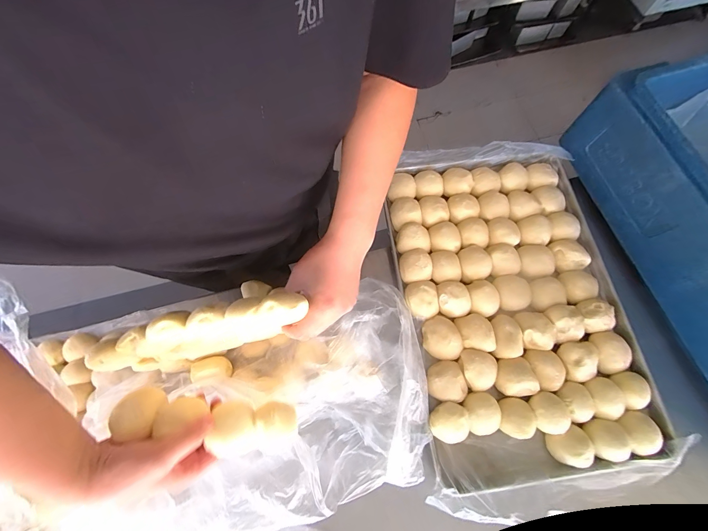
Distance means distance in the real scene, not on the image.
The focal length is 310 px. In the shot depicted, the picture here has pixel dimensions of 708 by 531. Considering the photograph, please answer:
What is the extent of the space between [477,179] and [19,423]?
767 mm

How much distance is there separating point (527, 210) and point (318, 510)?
64.0 cm

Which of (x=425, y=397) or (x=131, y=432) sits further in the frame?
(x=425, y=397)

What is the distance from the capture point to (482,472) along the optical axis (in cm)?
49.5

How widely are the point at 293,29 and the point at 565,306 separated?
603 millimetres

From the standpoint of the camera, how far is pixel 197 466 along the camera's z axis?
1.217 ft

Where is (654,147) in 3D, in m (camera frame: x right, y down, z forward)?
(0.506, -0.198, 0.518)

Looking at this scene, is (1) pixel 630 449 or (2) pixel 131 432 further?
(1) pixel 630 449

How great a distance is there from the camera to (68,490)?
294 millimetres

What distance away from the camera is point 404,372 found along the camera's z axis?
0.482 m

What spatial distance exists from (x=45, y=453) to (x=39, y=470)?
0.015 metres

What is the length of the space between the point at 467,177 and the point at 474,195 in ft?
0.135

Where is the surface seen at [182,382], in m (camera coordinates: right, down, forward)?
(-0.287, 0.196, 0.518)

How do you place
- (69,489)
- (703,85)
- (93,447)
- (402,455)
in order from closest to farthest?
(69,489)
(93,447)
(402,455)
(703,85)

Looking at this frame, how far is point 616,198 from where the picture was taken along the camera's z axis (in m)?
0.598

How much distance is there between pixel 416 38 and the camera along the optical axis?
11.30 inches

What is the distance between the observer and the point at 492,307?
21.94 inches

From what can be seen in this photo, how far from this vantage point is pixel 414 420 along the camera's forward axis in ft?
1.570

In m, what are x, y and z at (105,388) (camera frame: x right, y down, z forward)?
(-0.397, 0.196, 0.494)

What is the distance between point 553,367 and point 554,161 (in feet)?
1.446

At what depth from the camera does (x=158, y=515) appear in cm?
42.5

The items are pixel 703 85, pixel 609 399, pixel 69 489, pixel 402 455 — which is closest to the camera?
pixel 69 489
